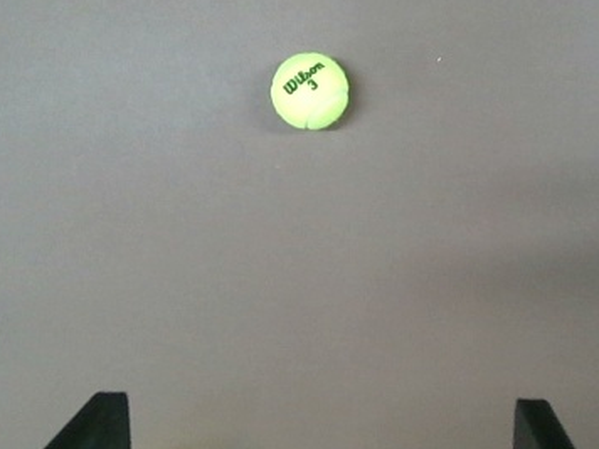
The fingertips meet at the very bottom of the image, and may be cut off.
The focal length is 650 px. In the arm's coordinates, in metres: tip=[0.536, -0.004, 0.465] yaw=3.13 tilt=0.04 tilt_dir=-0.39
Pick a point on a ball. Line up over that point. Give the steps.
Ball: at (308, 89)
Where the gripper would land: (372, 217)
Offset right in the picture ~ -0.050 m
Offset up in the picture ~ 0.118 m
Picture right, in the arm's axes = (cos(yaw), sin(yaw)) = (cos(3.13), sin(3.13)) = (-1.000, 0.012)
Picture up, in the arm's axes = (-sin(yaw), cos(yaw)) = (-0.012, -1.000)
Move = offset right * picture right + offset up * picture up = -0.050 * (-1.000, 0.012) + 0.118 * (-0.012, -1.000) = (0.049, -0.119) m
New position = tip + move = (0.536, -0.004) + (0.049, -0.119) = (0.585, -0.123) m
Length of the move = sqrt(0.049**2 + (-0.119)**2) = 0.129 m
Lined up already (within 0.02 m)? 0.129 >= 0.02, so no
